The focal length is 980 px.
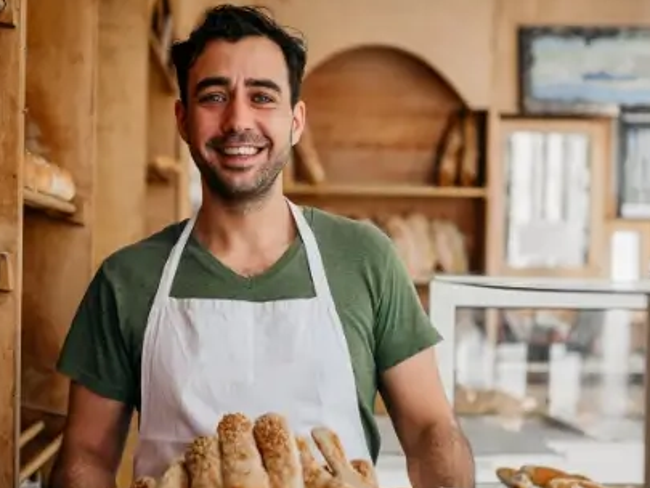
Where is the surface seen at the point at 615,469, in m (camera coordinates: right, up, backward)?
(1.00, -0.78, -3.46)

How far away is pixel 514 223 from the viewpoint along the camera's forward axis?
4.16 meters

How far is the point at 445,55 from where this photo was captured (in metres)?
4.06

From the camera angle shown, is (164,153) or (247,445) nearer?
(247,445)

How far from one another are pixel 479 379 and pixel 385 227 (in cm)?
74

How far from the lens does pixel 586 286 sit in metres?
1.39

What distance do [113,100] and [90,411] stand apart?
135 centimetres

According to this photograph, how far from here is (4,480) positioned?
1548 millimetres

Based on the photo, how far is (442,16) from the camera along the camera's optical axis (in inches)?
160

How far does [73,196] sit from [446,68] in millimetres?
2236

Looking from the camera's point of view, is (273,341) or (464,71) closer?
(273,341)

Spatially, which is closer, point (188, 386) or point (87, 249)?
point (188, 386)

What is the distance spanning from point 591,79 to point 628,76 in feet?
0.50

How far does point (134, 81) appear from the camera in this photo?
2831 mm

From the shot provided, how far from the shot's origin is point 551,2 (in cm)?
411

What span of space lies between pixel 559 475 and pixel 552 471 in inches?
1.1

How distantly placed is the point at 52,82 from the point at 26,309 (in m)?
0.55

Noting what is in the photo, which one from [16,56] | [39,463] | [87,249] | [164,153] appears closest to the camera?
[16,56]

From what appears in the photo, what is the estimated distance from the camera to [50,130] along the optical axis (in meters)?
2.24

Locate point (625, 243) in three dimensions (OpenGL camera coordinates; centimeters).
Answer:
(127, 0, -429)

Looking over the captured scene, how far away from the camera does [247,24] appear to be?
1.81 m

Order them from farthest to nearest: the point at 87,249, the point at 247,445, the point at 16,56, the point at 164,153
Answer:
the point at 164,153 → the point at 87,249 → the point at 16,56 → the point at 247,445

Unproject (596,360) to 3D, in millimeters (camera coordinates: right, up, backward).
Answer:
(1112, -481, -4133)
